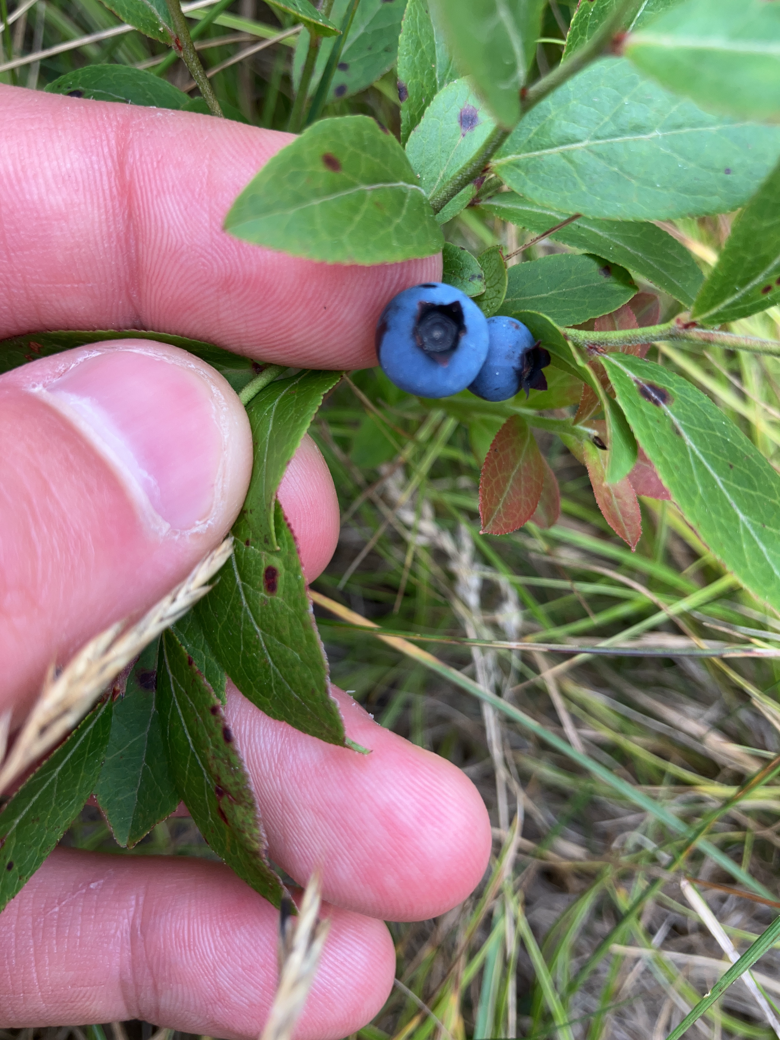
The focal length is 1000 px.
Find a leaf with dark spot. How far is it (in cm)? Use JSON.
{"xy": [210, 770], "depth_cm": 7.8}
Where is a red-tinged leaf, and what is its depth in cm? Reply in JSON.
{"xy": [511, 478], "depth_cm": 8.6}
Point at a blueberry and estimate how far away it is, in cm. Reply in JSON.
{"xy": [432, 340], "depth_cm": 6.8}
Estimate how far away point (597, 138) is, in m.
0.07
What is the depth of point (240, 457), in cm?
7.7
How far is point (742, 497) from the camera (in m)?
0.07
